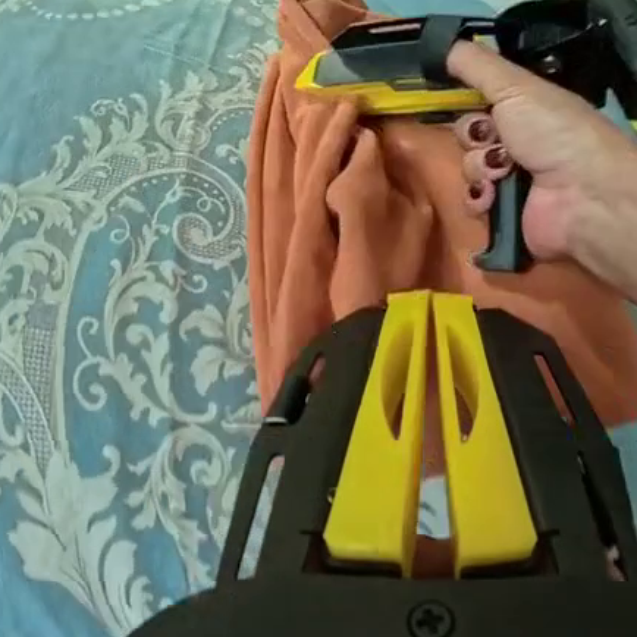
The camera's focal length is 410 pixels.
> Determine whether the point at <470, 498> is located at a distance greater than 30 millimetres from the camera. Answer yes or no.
Yes
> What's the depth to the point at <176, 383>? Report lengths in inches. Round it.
11 inches
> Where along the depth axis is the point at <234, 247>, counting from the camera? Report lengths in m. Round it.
0.33 metres
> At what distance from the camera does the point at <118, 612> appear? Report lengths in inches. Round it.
8 inches
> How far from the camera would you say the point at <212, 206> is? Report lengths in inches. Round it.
13 inches
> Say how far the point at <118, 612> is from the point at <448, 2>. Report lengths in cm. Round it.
107 centimetres
